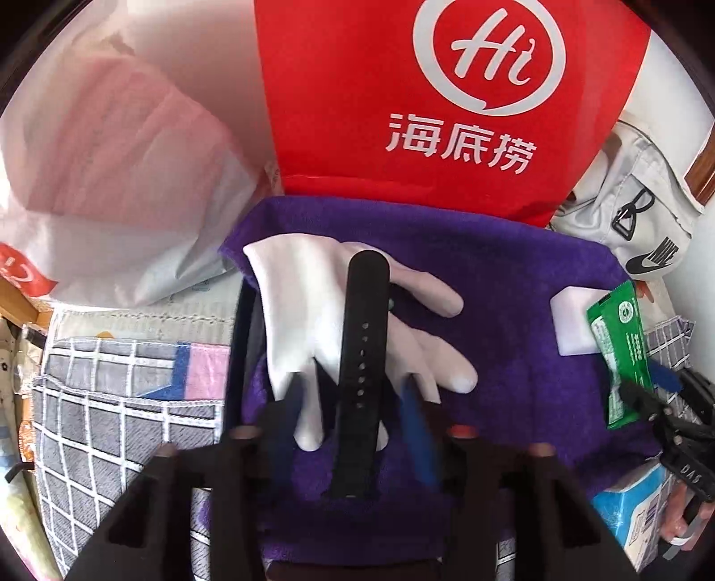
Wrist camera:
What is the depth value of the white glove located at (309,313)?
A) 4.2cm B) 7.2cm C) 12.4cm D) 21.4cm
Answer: C
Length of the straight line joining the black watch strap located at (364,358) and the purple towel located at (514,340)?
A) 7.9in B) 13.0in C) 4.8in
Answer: C
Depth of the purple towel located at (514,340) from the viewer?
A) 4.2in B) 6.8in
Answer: B
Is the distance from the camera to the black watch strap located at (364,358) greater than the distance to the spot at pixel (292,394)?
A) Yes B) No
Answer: A
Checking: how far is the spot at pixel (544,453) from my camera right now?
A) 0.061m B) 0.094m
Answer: A
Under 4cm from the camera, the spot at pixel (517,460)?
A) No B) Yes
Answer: A
